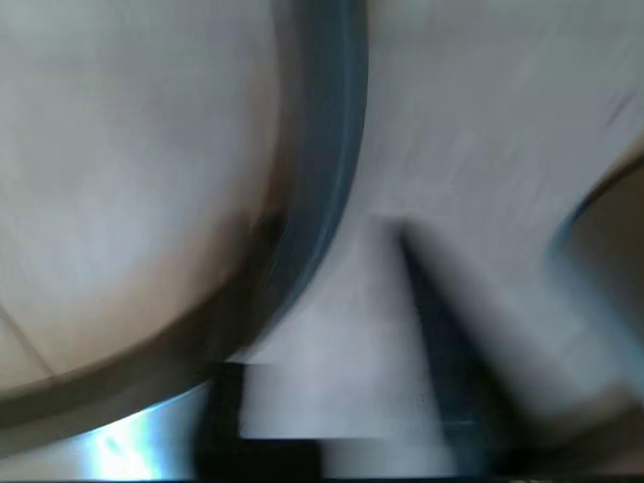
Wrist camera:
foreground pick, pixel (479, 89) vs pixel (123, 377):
pixel (479, 89)
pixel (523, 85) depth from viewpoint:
4.9 inches
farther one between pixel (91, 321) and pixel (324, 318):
pixel (324, 318)
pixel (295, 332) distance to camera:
6.5 inches
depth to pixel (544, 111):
5.3 inches
